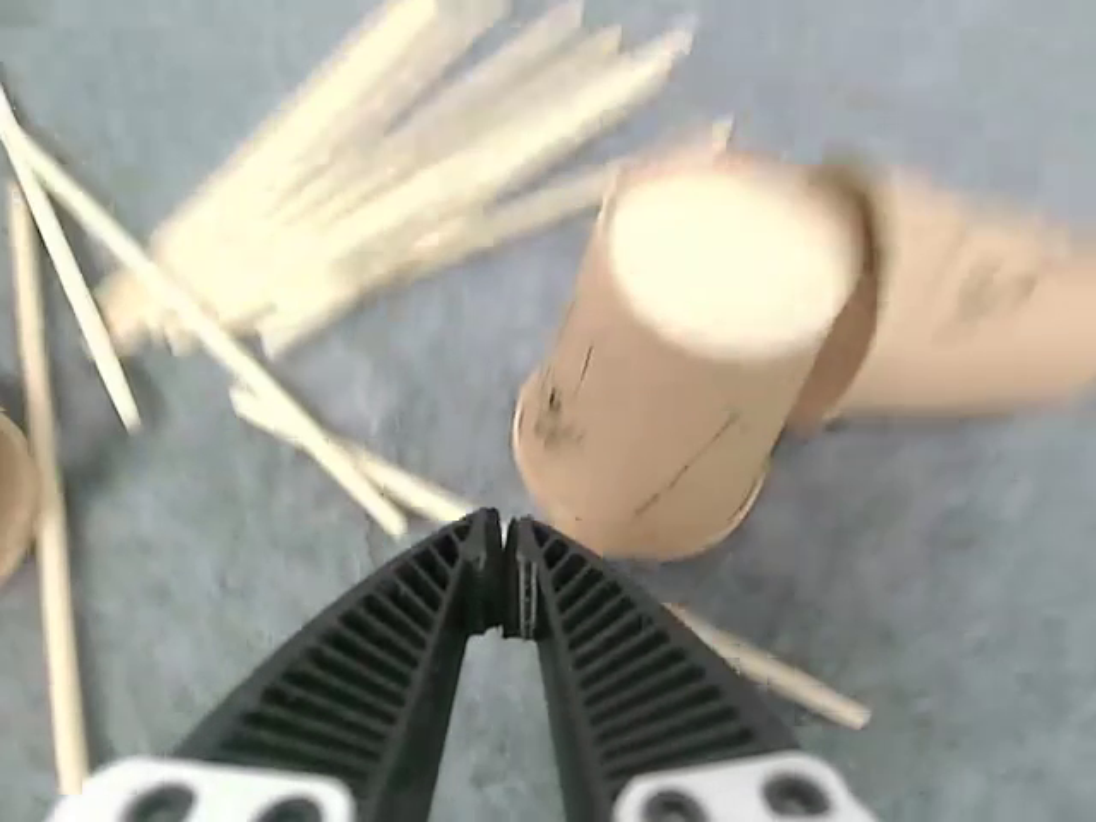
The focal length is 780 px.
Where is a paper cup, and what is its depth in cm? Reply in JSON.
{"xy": [713, 286], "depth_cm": 15.1}
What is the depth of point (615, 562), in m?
0.22
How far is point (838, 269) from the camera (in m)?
0.16
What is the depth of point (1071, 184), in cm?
29.3
